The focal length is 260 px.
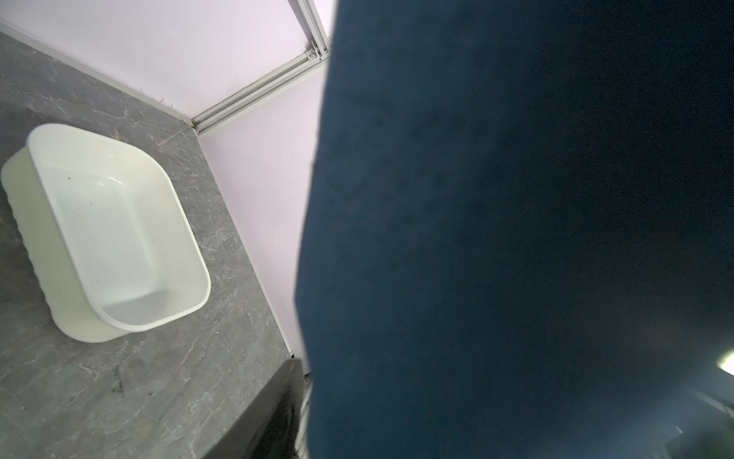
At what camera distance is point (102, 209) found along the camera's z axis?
364mm

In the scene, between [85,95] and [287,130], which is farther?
[287,130]

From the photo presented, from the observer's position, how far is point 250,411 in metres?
0.071

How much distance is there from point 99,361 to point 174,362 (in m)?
0.091

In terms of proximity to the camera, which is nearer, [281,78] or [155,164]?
[155,164]

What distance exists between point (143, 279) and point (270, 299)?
364 millimetres

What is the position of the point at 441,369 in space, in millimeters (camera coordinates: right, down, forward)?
(18, 35, 67)

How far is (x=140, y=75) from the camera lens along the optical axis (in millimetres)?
525

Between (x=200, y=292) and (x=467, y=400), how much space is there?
438mm

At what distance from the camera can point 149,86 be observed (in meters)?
0.555

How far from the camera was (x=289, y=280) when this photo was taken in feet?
2.373

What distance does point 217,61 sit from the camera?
0.581m

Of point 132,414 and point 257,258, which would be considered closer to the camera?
point 132,414

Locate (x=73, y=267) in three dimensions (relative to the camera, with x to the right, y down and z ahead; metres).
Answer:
(-0.293, 0.038, 0.253)

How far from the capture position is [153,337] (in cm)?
35.7

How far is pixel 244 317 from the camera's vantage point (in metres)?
0.543

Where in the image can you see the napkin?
(517, 238)

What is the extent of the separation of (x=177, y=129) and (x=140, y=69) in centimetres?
12.1
